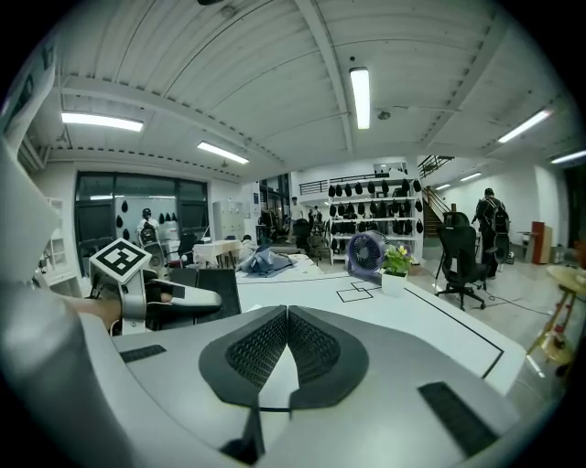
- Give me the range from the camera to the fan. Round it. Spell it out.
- forty-six centimetres
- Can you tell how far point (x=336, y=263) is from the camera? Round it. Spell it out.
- three hundred four centimetres
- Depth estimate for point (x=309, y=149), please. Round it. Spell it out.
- three hundred twenty-three centimetres
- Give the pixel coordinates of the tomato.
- can't see any tomato
